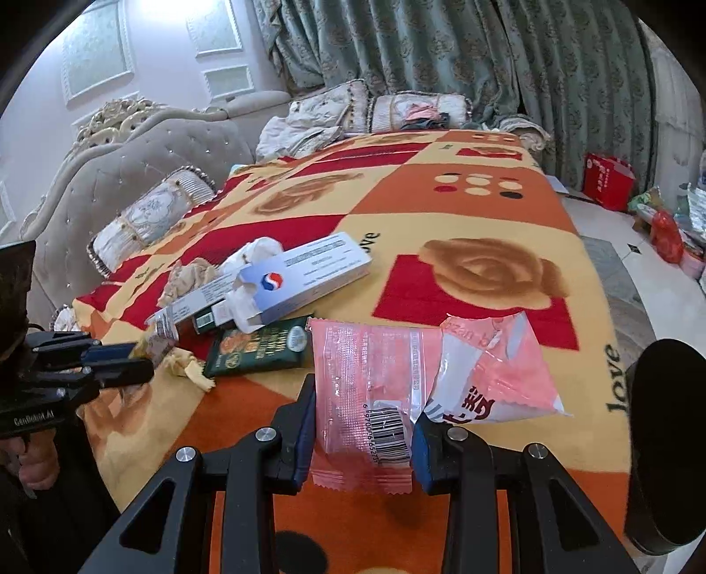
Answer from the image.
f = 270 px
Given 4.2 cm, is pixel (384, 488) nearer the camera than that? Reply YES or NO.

NO

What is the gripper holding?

The gripper is holding a crumpled pink and white plastic wrapper.

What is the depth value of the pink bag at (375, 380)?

About 10.2 cm

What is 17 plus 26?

43

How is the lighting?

Bright indoors, with glare at upper left

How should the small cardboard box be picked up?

Grip its sides gently to avoid crushing it

